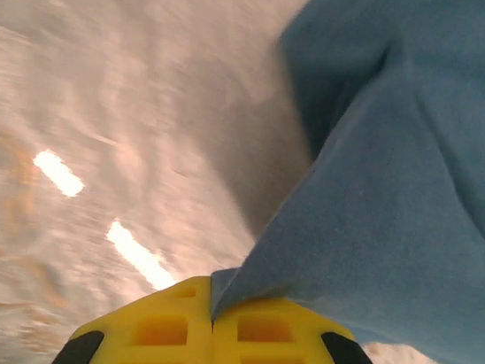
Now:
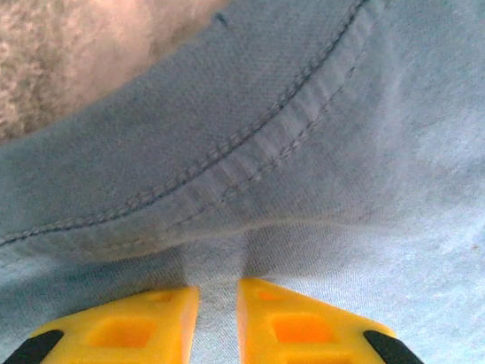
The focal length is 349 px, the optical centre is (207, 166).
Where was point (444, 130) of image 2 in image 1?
out of view
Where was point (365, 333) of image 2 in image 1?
on the gripper
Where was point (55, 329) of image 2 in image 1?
on the gripper
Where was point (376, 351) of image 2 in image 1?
on the gripper
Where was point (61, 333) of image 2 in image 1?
on the gripper
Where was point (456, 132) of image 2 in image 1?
out of view
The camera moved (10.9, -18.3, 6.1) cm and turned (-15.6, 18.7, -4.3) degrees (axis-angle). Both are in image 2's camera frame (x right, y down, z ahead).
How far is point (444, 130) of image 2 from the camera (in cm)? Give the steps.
Match in image 1: out of view, so can't triangulate
Estimated depth ≈ 10.0 cm
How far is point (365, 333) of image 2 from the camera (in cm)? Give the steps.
Match in image 1: it moves with the camera, so can't triangulate
Estimated depth ≈ 6.2 cm
